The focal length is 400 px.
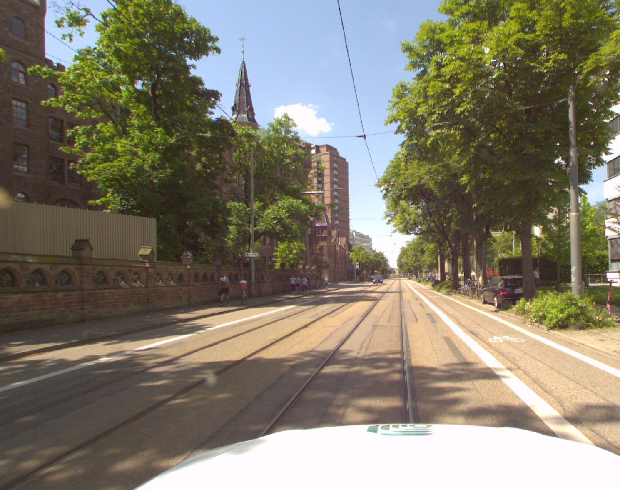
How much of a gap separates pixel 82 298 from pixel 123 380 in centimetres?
1006

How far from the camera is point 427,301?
21.9 m

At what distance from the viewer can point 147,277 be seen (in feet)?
62.9

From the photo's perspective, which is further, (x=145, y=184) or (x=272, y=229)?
(x=272, y=229)

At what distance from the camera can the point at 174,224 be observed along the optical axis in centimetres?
2502

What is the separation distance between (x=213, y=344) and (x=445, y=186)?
18883mm

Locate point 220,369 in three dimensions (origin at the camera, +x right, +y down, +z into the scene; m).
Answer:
(-1.43, 2.08, 7.12)

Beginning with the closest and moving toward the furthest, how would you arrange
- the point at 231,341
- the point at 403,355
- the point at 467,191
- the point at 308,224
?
the point at 403,355 < the point at 231,341 < the point at 467,191 < the point at 308,224

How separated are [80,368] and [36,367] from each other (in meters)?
1.14

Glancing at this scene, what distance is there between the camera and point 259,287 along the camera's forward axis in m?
32.8

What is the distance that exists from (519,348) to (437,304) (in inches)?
504

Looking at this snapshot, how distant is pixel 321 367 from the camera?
6.75m

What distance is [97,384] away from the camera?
266 inches

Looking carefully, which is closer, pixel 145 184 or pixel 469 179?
pixel 469 179

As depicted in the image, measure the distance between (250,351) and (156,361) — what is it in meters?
1.67

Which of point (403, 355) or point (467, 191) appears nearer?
point (403, 355)

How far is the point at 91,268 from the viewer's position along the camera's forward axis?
16.2m

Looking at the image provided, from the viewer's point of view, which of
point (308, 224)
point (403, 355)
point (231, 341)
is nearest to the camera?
point (403, 355)

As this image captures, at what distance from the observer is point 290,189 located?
42112 mm

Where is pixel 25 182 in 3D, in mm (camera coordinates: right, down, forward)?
(-21418, -4653, 37370)

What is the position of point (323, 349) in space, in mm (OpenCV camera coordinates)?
(339, 2132, 8317)

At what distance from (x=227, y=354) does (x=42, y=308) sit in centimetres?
847

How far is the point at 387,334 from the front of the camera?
9874 mm
